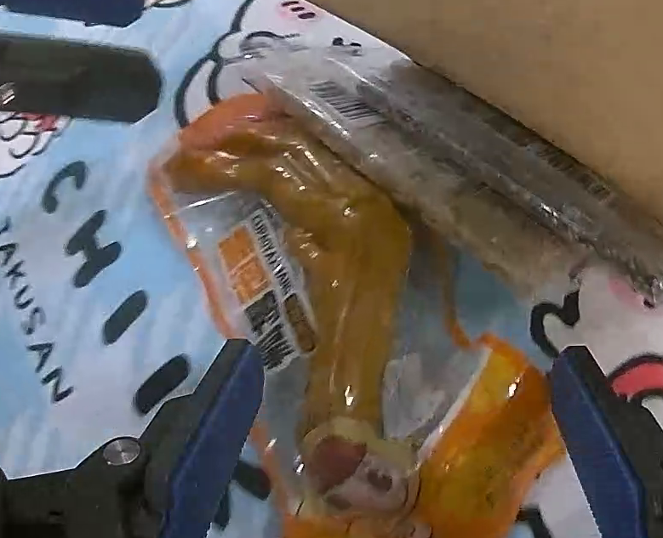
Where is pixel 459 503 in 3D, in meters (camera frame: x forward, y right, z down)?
(0.110, 0.028, 0.055)

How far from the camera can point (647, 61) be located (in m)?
0.07

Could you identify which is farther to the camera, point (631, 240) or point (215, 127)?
point (215, 127)

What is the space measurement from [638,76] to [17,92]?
12.7 centimetres

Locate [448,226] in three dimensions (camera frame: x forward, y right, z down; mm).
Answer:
(139, 32, -11)

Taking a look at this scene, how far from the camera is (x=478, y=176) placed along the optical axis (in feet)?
0.48

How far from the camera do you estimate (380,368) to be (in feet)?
0.43

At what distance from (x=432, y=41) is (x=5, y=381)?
17.3 centimetres

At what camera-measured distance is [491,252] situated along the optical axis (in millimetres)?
132

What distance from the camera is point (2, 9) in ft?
0.93

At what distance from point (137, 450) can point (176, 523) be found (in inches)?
0.59

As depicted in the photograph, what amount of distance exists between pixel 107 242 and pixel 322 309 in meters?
0.09

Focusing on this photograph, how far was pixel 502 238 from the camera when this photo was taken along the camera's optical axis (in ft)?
0.44

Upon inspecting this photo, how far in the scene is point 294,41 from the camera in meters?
0.21

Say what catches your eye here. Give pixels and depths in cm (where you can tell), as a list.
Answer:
- chicken leg (300, 224): 15.3 cm
- smaller orange pack (427, 479): 11.1 cm
- long clear-wrapped snack (462, 167)

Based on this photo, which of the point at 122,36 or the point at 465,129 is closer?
the point at 465,129

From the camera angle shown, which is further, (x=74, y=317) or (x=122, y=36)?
(x=122, y=36)

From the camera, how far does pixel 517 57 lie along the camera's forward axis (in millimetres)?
87
